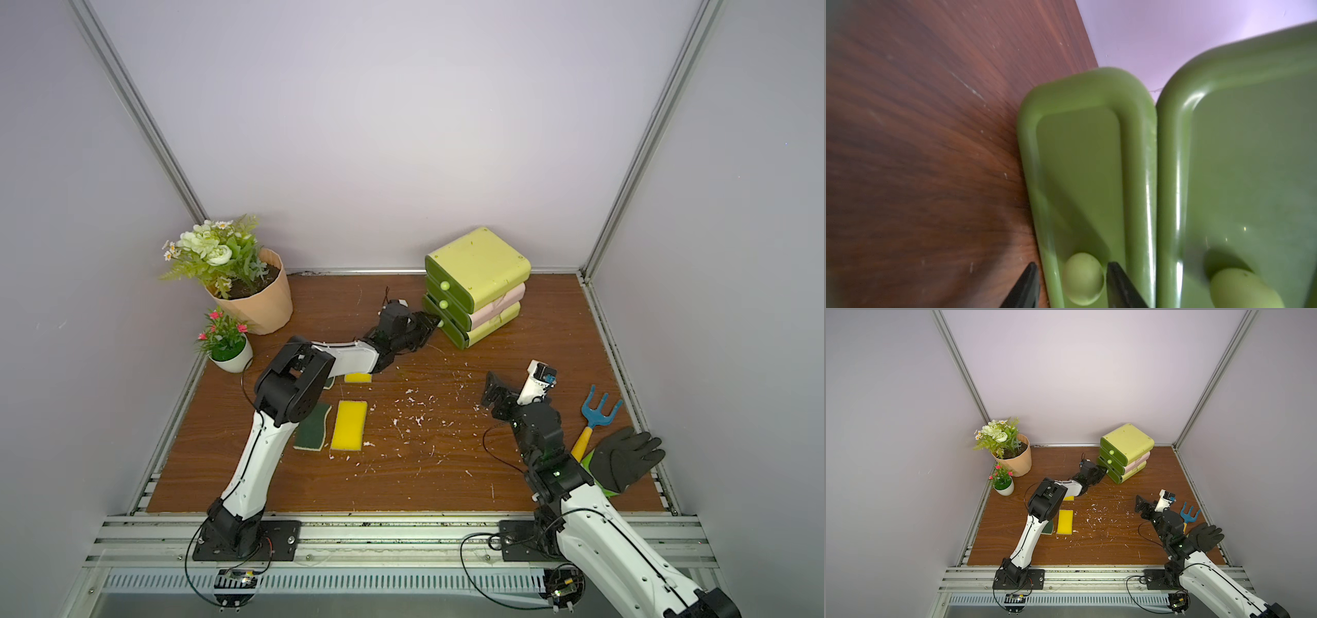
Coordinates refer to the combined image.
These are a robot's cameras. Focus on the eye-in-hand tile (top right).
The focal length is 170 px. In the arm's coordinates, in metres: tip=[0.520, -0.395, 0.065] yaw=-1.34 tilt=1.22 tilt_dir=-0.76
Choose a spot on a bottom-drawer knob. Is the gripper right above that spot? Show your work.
Bottom-drawer knob: at (1081, 279)
Going straight down, the gripper lands at: (1072, 264)
Error right in the image ≈ -0.001 m
Error up in the image ≈ -0.005 m
Image right, in the arm's axes = (cos(yaw), sin(yaw)) = (cos(-1.34), sin(-1.34)) = (0.229, -0.973)
Image up, in the arm's axes = (-sin(yaw), cos(yaw)) = (0.973, 0.229)
Move = error right × image right + error up × image up = -0.001 × (0.229, -0.973) + (-0.005) × (0.973, 0.229) = (-0.005, 0.000) m
Goal = tip + move = (0.520, -0.395) + (-0.005, 0.000) = (0.515, -0.395) m
Distance to move = √((-0.005)² + 0.000²) = 0.005 m
Lined up (within 0.02 m)? 0.005 < 0.02, so yes
